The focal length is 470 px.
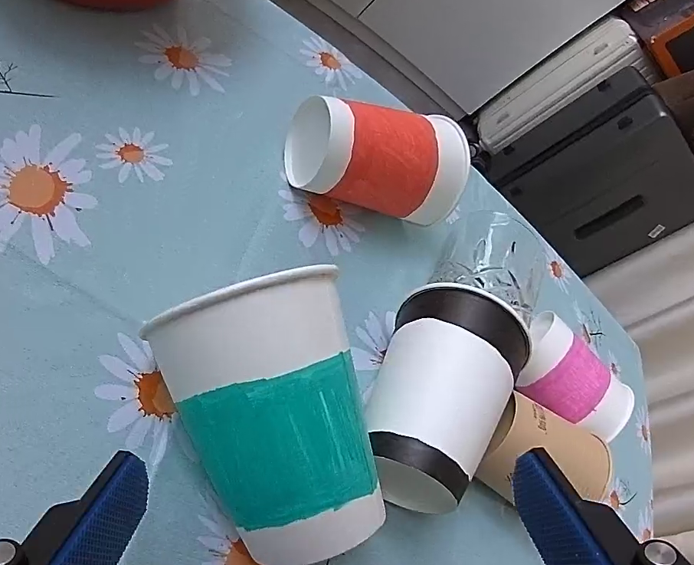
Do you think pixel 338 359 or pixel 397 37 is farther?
pixel 397 37

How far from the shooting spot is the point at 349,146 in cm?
23.8

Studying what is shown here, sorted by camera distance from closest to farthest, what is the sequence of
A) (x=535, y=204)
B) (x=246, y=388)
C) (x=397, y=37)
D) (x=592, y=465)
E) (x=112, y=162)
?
(x=246, y=388), (x=112, y=162), (x=592, y=465), (x=535, y=204), (x=397, y=37)

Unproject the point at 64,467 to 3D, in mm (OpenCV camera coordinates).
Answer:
(-99, 63, 135)

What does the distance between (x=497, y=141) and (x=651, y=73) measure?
548 millimetres

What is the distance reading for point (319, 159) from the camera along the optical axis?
9.49 inches

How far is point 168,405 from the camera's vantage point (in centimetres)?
17.1

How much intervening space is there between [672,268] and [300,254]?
3.992 ft

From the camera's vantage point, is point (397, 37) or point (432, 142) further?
point (397, 37)

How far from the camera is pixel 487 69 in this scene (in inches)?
55.62

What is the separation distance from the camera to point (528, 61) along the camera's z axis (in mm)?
1349

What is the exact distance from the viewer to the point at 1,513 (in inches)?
4.43

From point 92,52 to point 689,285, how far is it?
1.301 metres

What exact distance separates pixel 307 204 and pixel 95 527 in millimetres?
219

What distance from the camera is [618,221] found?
1.119m

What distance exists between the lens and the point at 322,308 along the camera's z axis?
0.148 meters

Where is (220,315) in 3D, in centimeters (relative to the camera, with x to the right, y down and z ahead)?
(-3.7, 0.9, 13.4)

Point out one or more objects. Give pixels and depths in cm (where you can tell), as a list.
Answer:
- black-banded cup (448, 404): 18.9 cm
- clear glass (490, 262)
- pink-banded cup (574, 377): 28.6 cm
- tan cup (558, 451)
- orange-banded cup (379, 162): 24.8 cm
- teal-banded cup (279, 427): 13.4 cm
